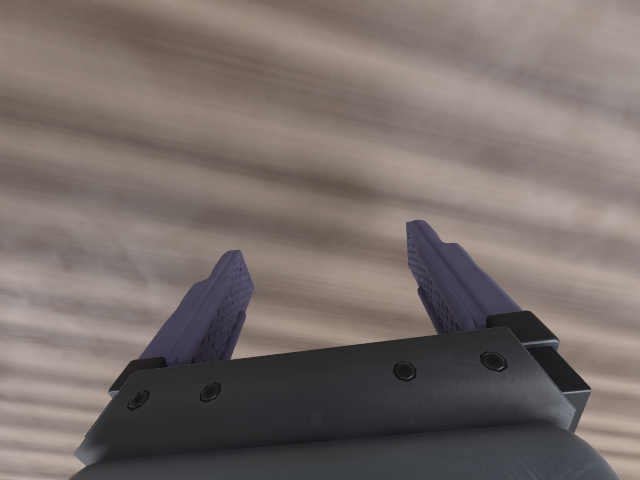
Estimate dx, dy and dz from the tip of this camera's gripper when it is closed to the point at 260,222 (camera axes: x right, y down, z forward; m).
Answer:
(-0.044, -0.022, 0.034)

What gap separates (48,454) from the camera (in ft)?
1.052

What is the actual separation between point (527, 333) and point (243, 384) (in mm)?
71

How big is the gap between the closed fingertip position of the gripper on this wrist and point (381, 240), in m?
0.059

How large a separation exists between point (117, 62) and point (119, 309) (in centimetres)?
18.0

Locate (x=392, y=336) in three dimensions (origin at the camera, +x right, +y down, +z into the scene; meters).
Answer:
(0.065, 0.086, 0.238)

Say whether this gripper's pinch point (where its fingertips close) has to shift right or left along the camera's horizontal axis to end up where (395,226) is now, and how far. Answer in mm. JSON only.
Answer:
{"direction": "right", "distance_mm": 51}

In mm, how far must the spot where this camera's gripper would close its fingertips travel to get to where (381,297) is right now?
88

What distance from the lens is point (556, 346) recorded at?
0.066m

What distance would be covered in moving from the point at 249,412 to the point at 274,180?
0.141 metres

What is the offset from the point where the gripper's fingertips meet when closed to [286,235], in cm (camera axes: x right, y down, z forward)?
(-2.7, -1.3, 3.8)

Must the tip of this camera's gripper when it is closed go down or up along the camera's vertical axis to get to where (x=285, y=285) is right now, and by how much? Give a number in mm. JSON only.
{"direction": "down", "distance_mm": 26}

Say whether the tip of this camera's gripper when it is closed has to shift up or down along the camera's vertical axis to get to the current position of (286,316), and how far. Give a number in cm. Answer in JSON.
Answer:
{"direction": "down", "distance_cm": 5.5}

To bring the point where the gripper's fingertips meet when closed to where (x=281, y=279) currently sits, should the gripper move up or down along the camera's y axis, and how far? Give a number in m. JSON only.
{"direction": "down", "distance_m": 0.021}

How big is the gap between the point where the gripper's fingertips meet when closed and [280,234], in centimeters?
5.1

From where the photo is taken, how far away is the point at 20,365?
0.820 ft

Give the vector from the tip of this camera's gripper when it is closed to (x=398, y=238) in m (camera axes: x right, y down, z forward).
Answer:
(0.054, -0.011, 0.040)

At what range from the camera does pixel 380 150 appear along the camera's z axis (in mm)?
166

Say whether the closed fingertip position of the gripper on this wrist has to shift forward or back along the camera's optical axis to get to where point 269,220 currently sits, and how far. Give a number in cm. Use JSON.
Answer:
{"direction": "forward", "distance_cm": 3.3}

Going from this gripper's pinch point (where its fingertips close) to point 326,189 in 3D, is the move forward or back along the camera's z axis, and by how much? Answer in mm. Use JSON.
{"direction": "forward", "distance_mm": 23}
